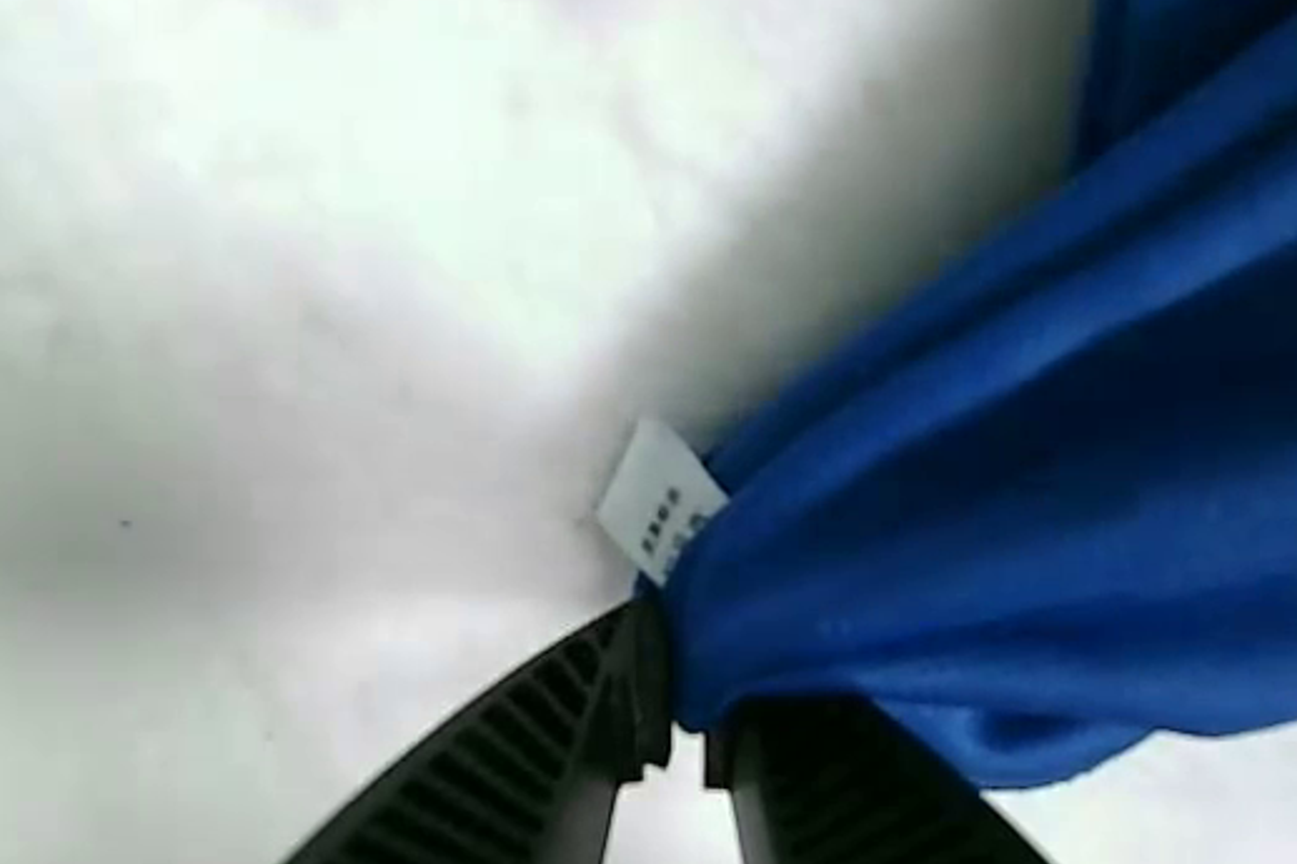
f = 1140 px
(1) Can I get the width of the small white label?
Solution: 1.1cm
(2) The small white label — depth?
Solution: 11.8cm
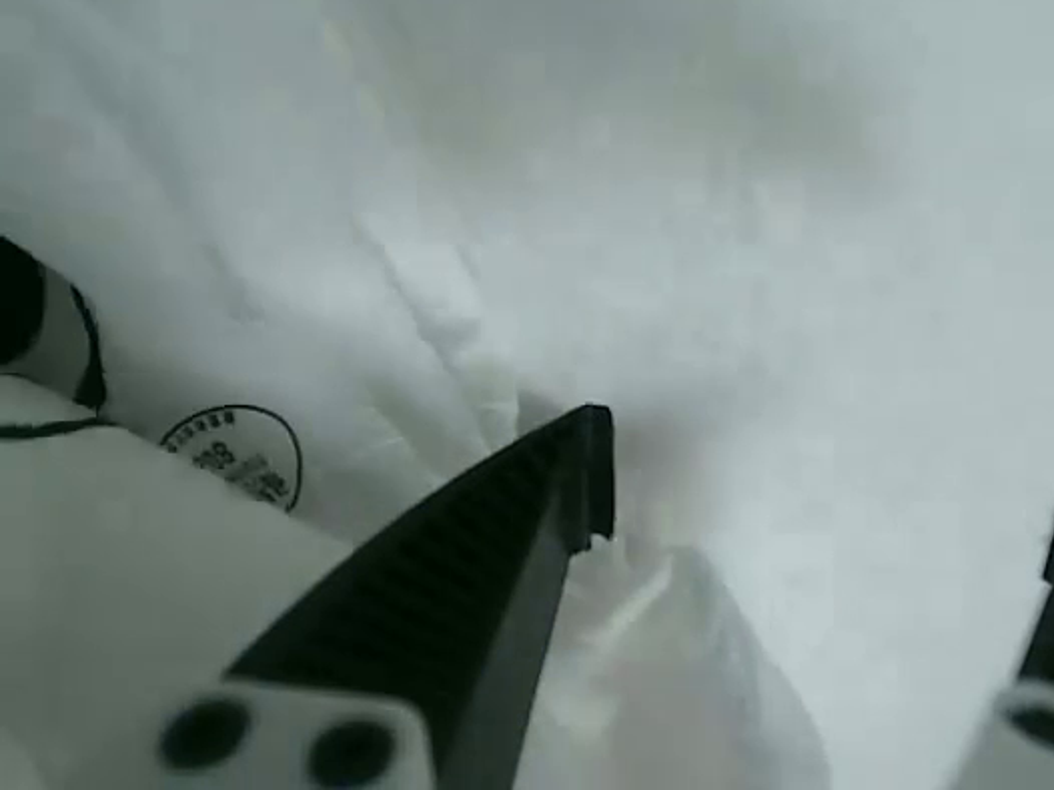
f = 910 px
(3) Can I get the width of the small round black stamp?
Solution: 1.7cm
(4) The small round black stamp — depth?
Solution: 18.2cm
